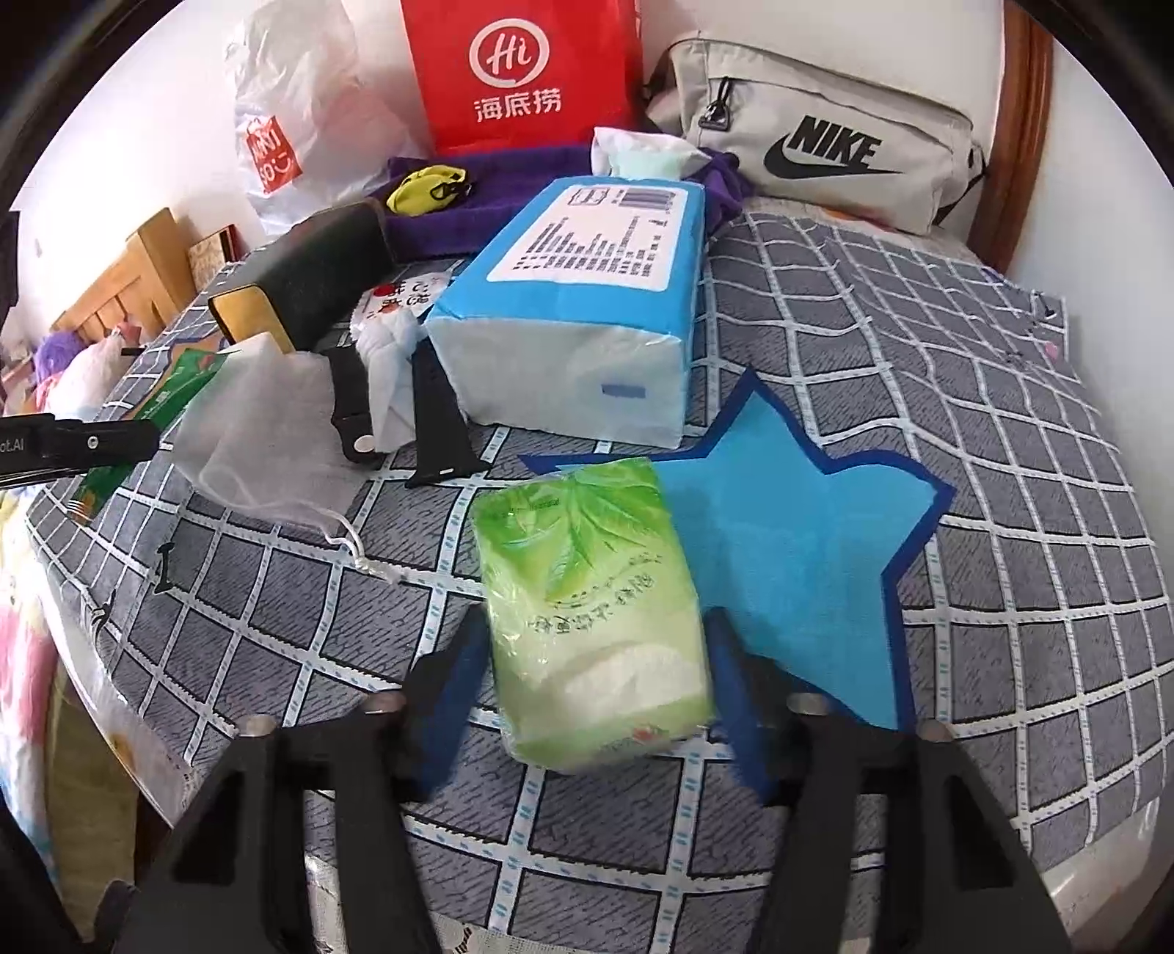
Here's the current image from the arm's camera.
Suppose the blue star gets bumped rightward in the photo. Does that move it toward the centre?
no
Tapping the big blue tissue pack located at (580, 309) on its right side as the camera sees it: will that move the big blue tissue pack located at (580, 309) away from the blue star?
yes
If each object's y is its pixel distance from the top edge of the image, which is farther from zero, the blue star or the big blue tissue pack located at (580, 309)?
the blue star
